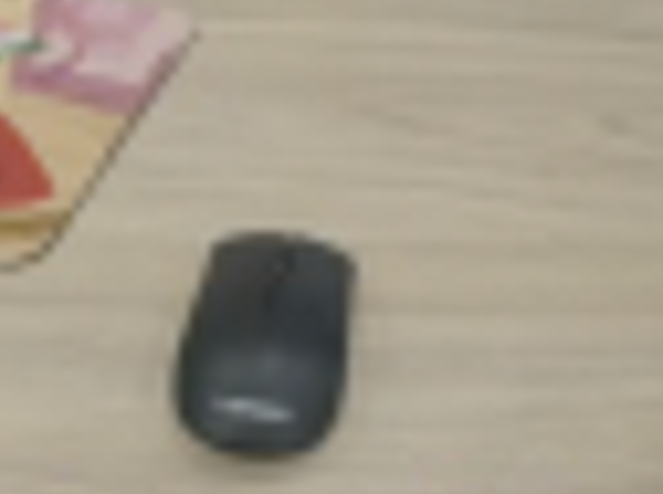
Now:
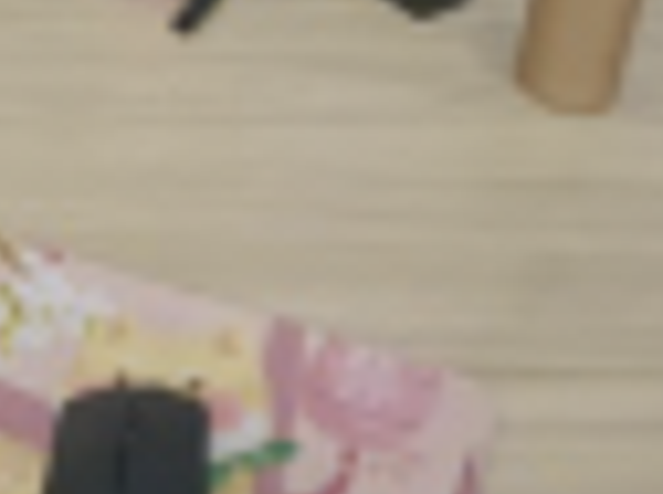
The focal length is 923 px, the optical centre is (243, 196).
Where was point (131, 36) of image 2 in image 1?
out of view
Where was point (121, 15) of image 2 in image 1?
out of view
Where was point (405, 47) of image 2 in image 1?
out of view
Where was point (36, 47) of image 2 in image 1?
out of view
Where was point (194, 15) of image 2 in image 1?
out of view
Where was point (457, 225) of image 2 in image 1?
out of view
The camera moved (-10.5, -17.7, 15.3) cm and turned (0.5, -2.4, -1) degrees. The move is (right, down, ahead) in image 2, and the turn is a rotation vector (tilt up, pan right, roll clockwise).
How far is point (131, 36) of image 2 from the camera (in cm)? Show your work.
Same point in image 1: out of view, so can't triangulate
Estimated depth ≈ 55.0 cm
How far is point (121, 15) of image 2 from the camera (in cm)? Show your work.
Same point in image 1: out of view, so can't triangulate
Estimated depth ≈ 56.9 cm
